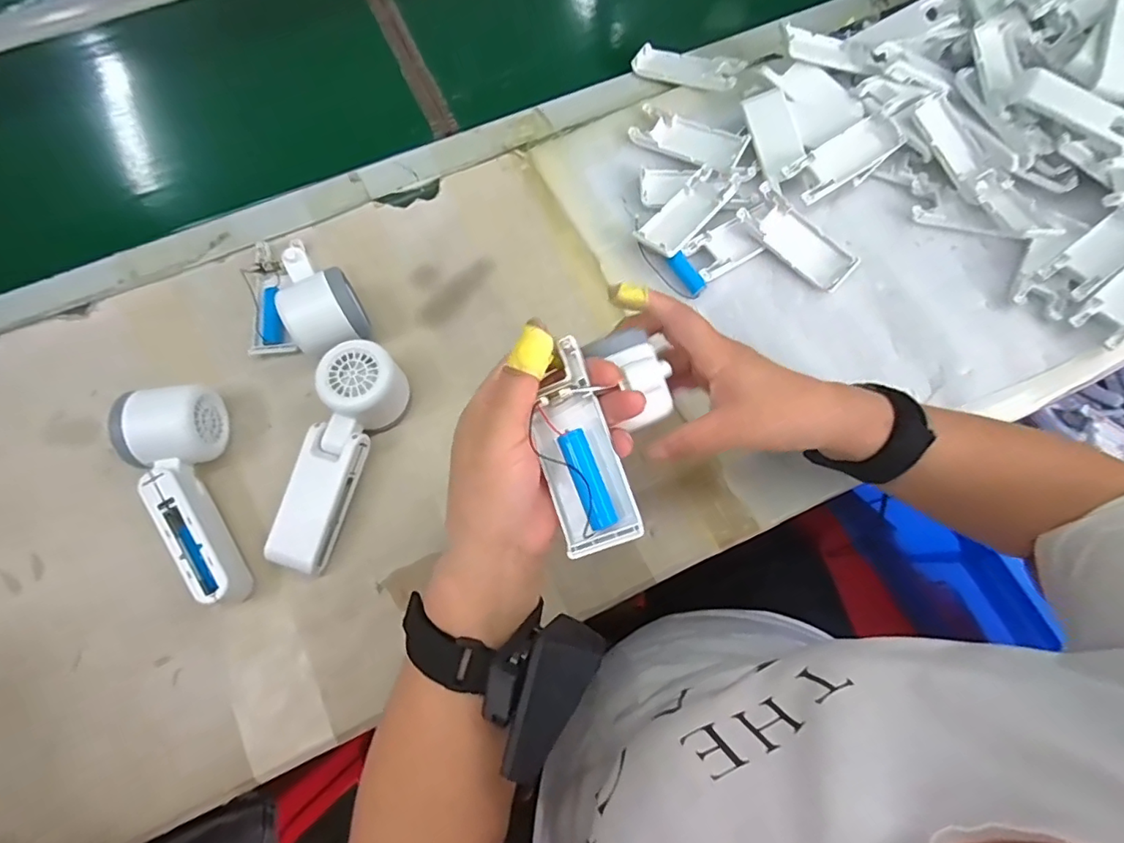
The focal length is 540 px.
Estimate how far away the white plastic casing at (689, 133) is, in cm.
49.8
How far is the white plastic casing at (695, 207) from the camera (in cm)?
47.5
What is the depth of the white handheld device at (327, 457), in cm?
39.8
